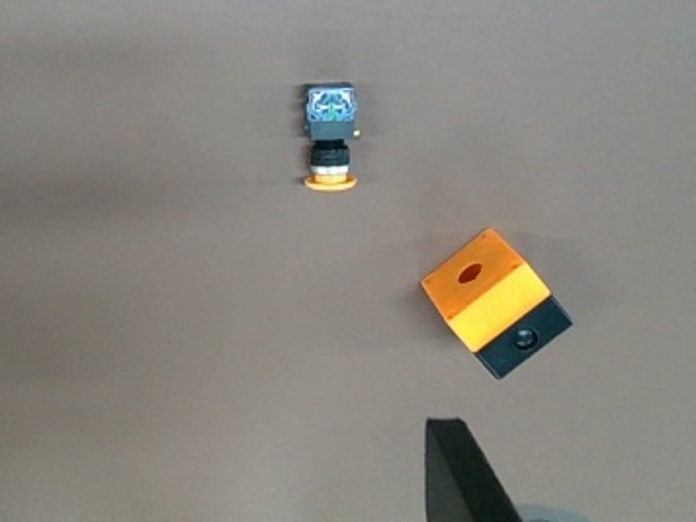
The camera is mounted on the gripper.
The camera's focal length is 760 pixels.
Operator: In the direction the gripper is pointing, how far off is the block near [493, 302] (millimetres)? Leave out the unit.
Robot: 363
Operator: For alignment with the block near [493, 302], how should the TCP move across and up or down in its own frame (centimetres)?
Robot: right: 18.5 / down: 8.4
